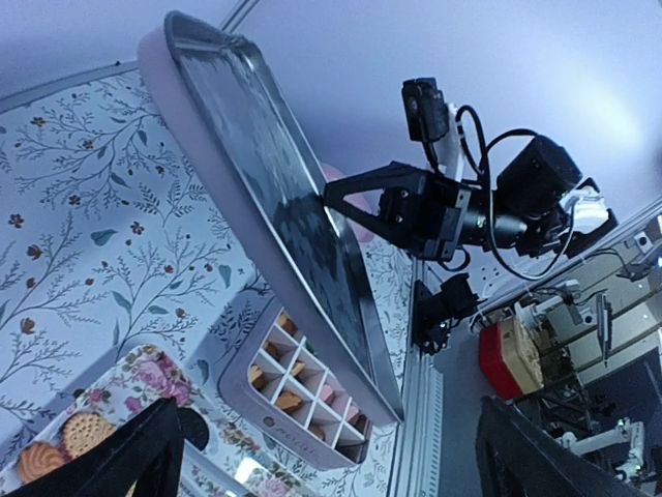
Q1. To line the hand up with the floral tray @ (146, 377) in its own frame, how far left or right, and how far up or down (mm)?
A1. It's 171 millimetres left and 148 millimetres down in the gripper's frame.

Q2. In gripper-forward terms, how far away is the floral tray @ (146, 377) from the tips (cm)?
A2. The floral tray @ (146, 377): 14.1 centimetres.

